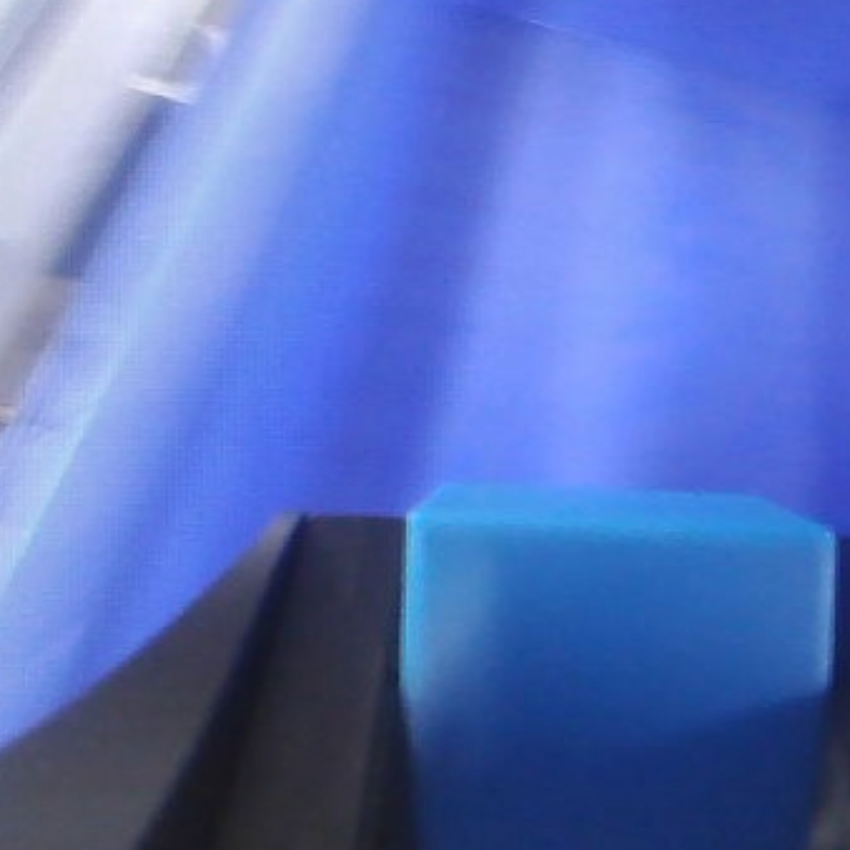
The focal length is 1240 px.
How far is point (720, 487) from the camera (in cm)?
42.4
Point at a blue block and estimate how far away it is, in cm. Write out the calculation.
Position in the image: (618, 655)
Edges: (410, 717), (821, 729)
Span in pixels = √((821 - 410)² + (729 - 717)²) = 411 px
Physical span ≈ 3.1 cm
Depth = focal length · physical span / span in pixels = 1240 · 3.1 / 411 = 9.4 cm
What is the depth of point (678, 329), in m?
0.463
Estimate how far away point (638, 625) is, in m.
0.094
